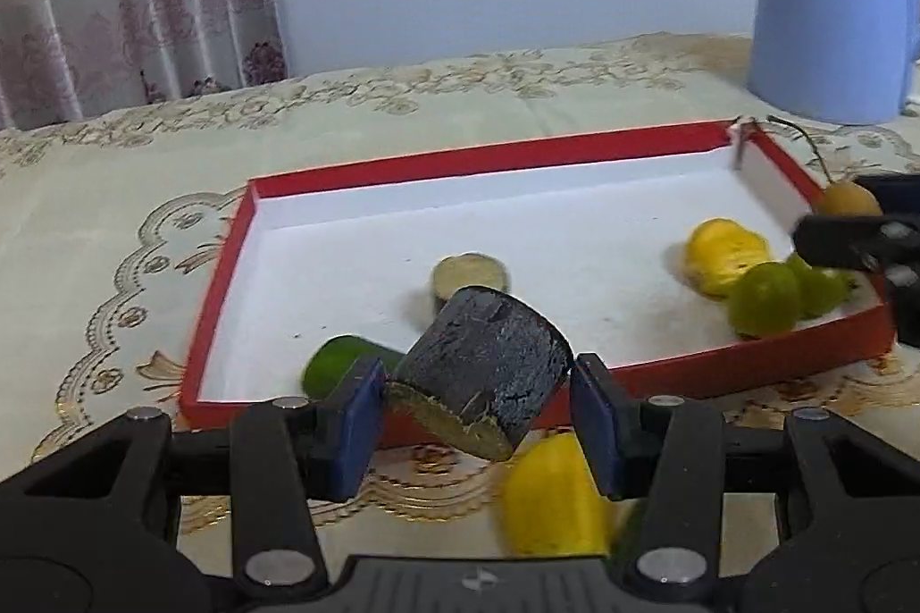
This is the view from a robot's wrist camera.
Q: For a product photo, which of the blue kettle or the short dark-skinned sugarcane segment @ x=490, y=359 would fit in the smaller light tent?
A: The short dark-skinned sugarcane segment
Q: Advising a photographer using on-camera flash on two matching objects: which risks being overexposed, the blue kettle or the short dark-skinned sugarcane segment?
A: The short dark-skinned sugarcane segment
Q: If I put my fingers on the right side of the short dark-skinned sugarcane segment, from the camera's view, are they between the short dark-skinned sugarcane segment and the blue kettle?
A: Yes
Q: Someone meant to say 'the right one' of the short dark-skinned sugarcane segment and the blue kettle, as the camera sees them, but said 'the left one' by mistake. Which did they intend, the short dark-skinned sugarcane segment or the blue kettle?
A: The blue kettle
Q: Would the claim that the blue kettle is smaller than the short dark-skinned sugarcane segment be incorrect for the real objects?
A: Yes
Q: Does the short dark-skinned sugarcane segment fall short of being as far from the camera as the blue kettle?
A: Yes
